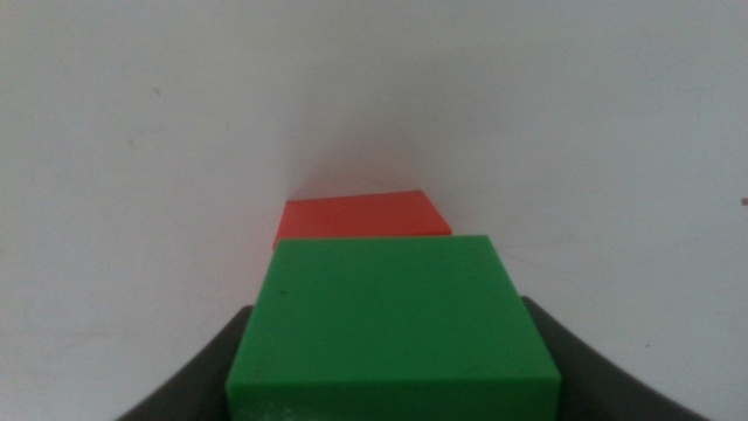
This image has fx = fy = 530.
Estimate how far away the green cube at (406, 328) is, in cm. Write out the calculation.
True span ≈ 5.1 cm
Endpoints: (247, 328), (534, 328)
Span in the image = 534 - 247 = 287 px
Depth = focal length · true span / span in the image = 530 · 5.1 / 287 = 9.4 cm
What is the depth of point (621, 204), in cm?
20.1
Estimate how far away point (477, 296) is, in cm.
10.3
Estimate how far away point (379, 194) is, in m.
0.190
